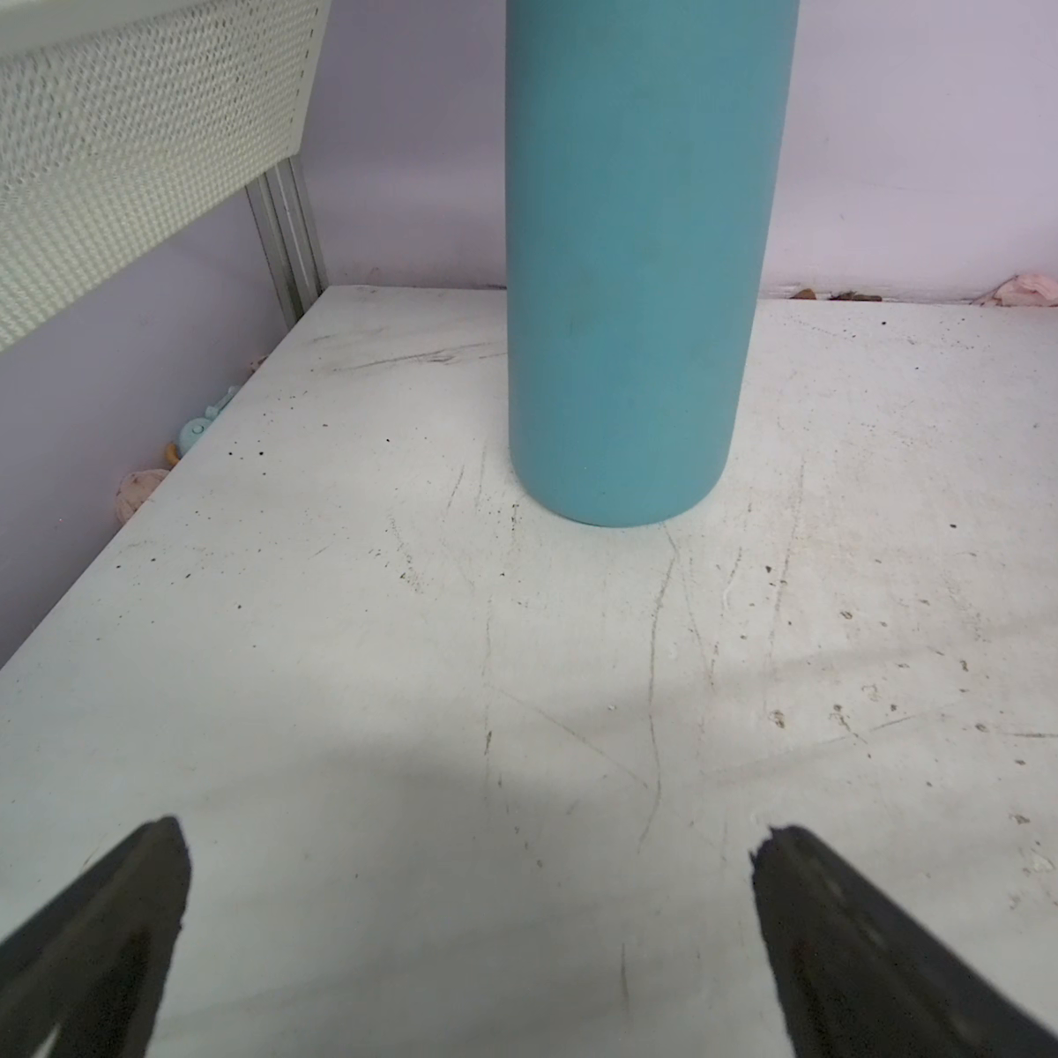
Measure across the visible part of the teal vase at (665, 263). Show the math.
Actual size ≈ 8.4 cm
Edge pixels: (508, 263), (761, 263)
Size in pixels = 761 - 508 = 253 px
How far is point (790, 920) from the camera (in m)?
0.093
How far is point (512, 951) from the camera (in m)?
0.165
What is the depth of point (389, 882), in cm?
17.9
